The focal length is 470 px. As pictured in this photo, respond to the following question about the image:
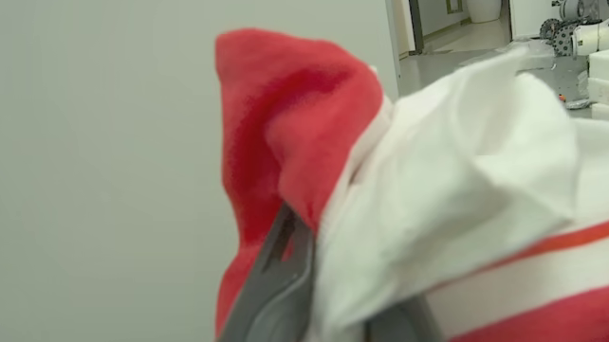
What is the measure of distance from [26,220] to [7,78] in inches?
6.16

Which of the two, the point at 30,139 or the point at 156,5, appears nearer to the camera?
the point at 30,139

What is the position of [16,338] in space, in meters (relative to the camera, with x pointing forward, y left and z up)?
(0.520, 0.326, -0.190)

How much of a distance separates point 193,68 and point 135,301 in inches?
13.08

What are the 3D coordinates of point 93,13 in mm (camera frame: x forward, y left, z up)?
(554, 250, 187)

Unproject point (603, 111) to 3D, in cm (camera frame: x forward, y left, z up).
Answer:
(179.6, -118.6, 23.8)

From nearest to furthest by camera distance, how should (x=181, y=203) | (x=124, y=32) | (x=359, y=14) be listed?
(x=124, y=32) < (x=181, y=203) < (x=359, y=14)

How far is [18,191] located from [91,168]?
0.084m

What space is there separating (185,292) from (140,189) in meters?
0.174

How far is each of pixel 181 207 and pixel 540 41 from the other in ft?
10.590

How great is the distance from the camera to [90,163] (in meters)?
0.567

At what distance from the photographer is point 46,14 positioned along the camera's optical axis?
517 millimetres

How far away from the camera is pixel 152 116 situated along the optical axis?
0.622 m

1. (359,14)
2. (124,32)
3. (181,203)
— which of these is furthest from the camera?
(359,14)

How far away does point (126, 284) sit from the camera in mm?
615

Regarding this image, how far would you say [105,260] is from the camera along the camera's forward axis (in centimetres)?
59.1

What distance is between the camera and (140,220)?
62.2 centimetres

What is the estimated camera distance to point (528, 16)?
3.320m

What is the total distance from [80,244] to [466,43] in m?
3.961

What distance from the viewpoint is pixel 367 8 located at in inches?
37.46

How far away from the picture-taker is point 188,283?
68.6 cm

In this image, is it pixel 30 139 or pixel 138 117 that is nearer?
pixel 30 139
